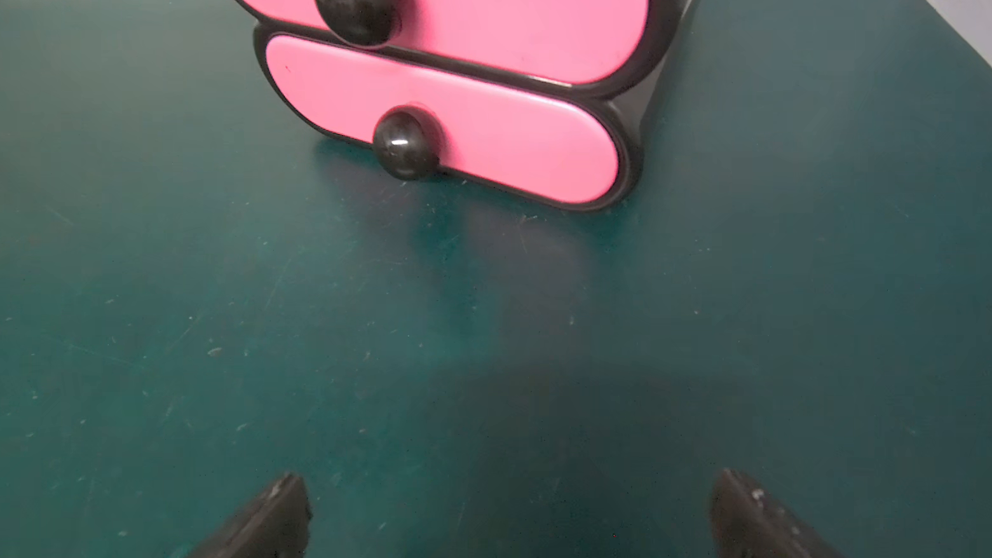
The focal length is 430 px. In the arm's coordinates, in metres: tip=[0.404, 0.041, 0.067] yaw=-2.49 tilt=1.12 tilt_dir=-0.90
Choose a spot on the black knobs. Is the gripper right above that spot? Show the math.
Black knobs: pixel (407, 143)
Where the gripper would land: (507, 537)
Gap right in the image ≈ -0.040 m
Gap up in the image ≈ 0.130 m
Image right, in the arm's axes = (cos(yaw), sin(yaw)) = (cos(-2.49), sin(-2.49)) = (-0.795, -0.606)
Image up, in the arm's axes = (-sin(yaw), cos(yaw)) = (0.606, -0.795)
Move = gap right × image right + gap up × image up = -0.040 × (-0.795, -0.606) + 0.130 × (0.606, -0.795) = (0.111, -0.079) m
Target = tip + move = (0.404, 0.041) + (0.111, -0.079) = (0.515, -0.038) m
Length of the move = √(0.111² + (-0.079)²) = 0.136 m
Lined up (within 0.02 m)? 0.136 ≥ 0.02, so no
